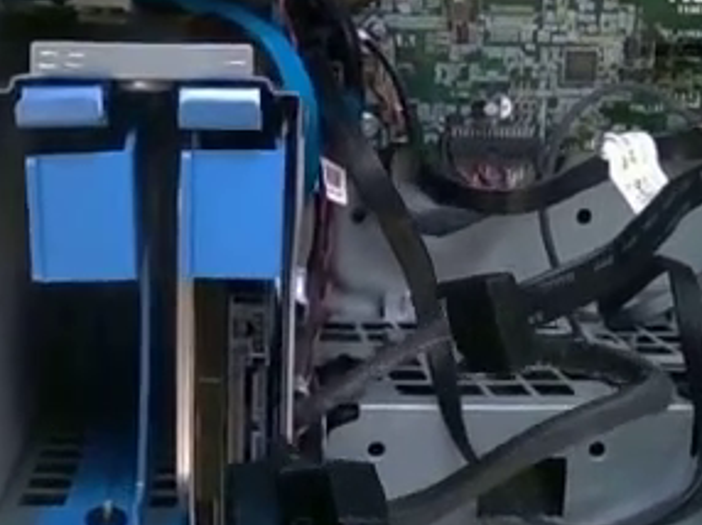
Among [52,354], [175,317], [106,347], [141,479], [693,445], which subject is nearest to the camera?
[175,317]

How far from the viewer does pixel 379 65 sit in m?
0.32

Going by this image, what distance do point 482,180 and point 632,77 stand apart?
0.202 feet

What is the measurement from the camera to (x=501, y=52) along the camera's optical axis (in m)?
0.33

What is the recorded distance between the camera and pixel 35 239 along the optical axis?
18.9 cm

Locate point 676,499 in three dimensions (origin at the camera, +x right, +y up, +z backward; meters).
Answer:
(0.084, -0.062, -0.271)

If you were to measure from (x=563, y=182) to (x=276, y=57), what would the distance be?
12.6 centimetres

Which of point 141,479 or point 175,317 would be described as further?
point 141,479

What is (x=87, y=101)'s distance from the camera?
0.595ft

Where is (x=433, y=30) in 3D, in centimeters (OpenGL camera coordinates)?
(2.7, 7.8, -32.7)

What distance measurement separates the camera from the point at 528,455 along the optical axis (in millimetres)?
271

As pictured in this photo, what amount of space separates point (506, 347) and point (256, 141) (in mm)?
73

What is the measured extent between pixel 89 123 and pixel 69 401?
15.0 cm

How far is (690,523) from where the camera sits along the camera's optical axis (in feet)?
0.94

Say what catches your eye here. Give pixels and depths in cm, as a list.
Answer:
- connector [484,322]: 15.1 cm

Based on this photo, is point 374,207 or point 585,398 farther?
point 585,398

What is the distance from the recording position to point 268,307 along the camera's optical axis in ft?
0.67

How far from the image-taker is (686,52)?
0.34m
